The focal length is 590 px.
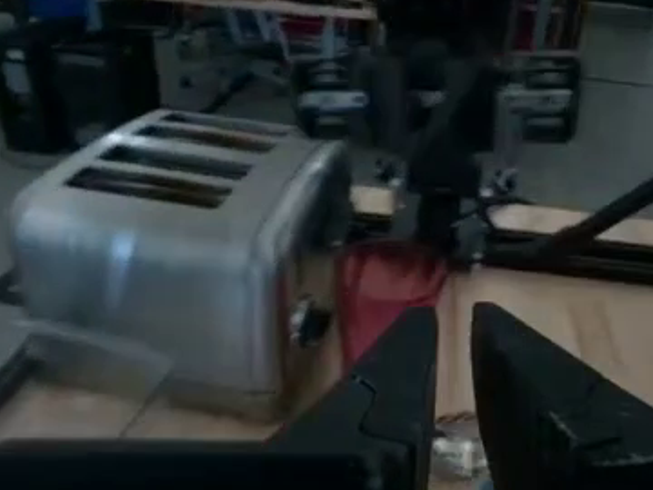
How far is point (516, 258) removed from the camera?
2.412 feet

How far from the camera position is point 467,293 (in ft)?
2.30

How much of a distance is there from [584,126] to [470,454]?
350.5cm

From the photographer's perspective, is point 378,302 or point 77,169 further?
point 77,169

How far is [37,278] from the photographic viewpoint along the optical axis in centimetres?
52.0

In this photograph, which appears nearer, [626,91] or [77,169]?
[77,169]

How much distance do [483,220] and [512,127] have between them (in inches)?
16.30

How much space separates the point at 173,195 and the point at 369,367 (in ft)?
1.47

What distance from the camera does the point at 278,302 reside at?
1.594 ft

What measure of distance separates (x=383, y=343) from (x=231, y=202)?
41.7 centimetres

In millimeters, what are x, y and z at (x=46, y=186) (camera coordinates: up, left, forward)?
(49, 226, 515)

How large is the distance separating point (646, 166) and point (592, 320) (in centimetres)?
280.6

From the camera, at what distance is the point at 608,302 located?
68.2 centimetres

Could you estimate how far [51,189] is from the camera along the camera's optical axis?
1.671 ft

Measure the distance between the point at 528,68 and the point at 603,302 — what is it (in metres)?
0.43

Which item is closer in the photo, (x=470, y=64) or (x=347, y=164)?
(x=470, y=64)

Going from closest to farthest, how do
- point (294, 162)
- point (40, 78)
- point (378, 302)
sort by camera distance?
point (378, 302) < point (294, 162) < point (40, 78)

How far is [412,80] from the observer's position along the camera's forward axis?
0.37 meters

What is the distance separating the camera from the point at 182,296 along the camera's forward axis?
487mm

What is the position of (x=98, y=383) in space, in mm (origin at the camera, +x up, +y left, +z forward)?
(-124, 200, 560)

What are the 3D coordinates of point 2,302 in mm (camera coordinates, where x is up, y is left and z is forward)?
(-188, 1059, 2108)

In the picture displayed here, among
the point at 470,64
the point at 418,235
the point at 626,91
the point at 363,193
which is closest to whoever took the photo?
the point at 470,64

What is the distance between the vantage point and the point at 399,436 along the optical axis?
0.06m
